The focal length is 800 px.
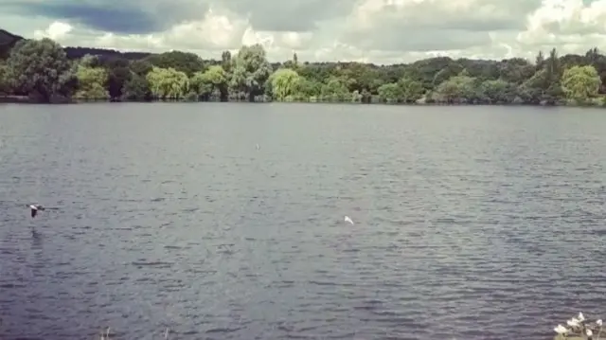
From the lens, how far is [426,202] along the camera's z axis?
158ft

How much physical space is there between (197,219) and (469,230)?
13.9 meters

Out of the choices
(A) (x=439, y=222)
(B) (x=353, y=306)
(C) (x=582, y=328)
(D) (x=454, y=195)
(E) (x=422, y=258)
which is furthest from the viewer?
(D) (x=454, y=195)

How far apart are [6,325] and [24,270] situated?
6.31 m

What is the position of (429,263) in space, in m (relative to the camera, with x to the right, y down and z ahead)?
(5.22, 3.87, 33.09)

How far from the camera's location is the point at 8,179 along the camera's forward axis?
54750 millimetres

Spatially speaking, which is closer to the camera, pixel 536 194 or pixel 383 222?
pixel 383 222

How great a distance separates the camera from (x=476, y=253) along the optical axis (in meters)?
34.8

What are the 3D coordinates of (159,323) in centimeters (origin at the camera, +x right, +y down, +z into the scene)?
(-455, 486, 2539)

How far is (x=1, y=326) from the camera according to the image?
24797mm

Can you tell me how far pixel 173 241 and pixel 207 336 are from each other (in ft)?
40.1

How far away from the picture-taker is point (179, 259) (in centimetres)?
3300

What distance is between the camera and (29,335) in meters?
24.1

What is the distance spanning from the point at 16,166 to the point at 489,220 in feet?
123

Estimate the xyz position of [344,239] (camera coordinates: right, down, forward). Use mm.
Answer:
(1930, 3239, 37531)

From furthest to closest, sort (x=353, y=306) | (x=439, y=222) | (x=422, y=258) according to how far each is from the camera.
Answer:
(x=439, y=222) → (x=422, y=258) → (x=353, y=306)

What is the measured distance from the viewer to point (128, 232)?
125 feet

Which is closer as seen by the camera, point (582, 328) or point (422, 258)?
point (582, 328)

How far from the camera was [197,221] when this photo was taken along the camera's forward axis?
41.1m

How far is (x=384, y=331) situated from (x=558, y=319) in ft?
19.6

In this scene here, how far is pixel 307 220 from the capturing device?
42.0m

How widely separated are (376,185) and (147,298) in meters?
30.2

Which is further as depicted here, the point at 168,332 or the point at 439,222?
the point at 439,222
